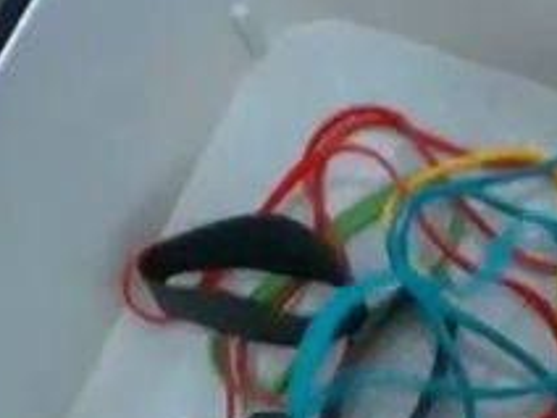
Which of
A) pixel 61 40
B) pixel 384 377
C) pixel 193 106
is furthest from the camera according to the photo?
pixel 193 106

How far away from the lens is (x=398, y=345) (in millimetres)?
199

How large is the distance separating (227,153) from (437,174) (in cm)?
5.6

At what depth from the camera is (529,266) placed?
0.667ft

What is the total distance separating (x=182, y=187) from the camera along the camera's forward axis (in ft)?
0.747

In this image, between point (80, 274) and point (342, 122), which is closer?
point (80, 274)

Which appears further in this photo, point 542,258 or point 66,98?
point 542,258

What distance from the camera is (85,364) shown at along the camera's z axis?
21.2 cm

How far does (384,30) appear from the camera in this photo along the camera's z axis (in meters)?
0.232

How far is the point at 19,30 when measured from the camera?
6.19 inches

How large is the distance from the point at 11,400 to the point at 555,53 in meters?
0.151

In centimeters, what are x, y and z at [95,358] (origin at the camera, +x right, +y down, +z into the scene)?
(-4.6, 3.8, 21.4)

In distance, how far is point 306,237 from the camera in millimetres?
205

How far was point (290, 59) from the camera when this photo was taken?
0.235 metres

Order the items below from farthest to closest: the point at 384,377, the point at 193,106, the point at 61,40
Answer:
the point at 193,106 > the point at 384,377 > the point at 61,40

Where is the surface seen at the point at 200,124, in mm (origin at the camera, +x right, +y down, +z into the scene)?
(-20, -21, 225)

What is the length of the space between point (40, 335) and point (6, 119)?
5.5cm

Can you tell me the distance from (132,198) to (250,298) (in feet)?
0.121

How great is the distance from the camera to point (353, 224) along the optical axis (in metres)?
0.214

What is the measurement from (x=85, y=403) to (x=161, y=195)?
0.056 metres

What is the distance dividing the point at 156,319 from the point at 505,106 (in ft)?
0.342

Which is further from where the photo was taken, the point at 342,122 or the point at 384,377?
the point at 342,122

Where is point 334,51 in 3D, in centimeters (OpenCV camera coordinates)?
(1.5, -4.2, 23.4)
